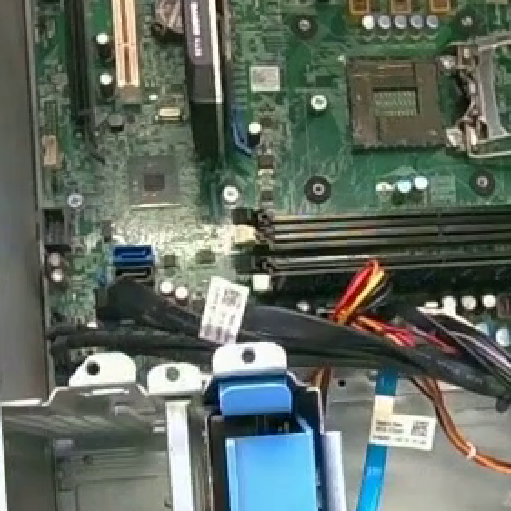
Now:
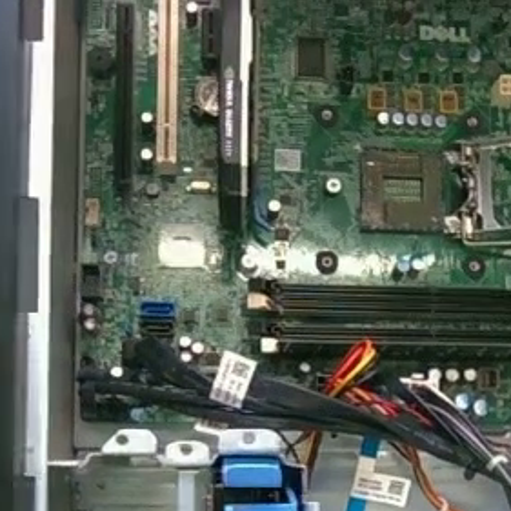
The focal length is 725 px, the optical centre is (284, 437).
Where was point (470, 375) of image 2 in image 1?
[488, 302]
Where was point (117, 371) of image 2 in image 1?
[92, 325]
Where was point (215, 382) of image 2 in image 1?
[204, 317]
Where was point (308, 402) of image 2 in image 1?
[313, 332]
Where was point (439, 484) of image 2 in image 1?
[464, 428]
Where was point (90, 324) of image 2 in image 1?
[57, 276]
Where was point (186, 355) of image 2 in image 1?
[169, 300]
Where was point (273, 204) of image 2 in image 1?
[253, 126]
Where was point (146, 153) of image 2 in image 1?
[105, 79]
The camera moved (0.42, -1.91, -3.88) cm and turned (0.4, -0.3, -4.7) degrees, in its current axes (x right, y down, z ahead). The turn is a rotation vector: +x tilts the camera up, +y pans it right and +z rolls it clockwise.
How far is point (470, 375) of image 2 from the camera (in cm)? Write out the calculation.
Same point in image 1: (488, 302)
Lens distortion: small
Corrected for the turn = (488, 302) rotated by (-0.4, 0.3, 4.7) degrees = (502, 324)
Parallax in y = 324 - 375 = -51 px
Pixels from centre = 324 - 437 = -113 px
Depth = (focal length * move down - pixels from centre * move ahead) / parallax = (725 * (-1.91) - (-113) * (-3.88)) / (-51) = (-1384.75 - 438.44) / (-51) = -1823.19 / (-51) = 35.7 cm
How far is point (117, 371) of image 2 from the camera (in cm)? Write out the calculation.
Same point in image 1: (92, 325)
Lens distortion: small
Corrected for the turn = (92, 325) rotated by (-0.4, 0.3, 4.7) degrees = (106, 315)
Parallax in y = 315 - 371 = -56 px
Pixels from centre = 315 - 437 = -122 px
Depth = (focal length * move down - pixels from centre * move ahead) / parallax = (725 * (-1.91) - (-122) * (-3.88)) / (-56) = (-1384.75 - 473.36) / (-56) = -1858.11 / (-56) = 33.2 cm
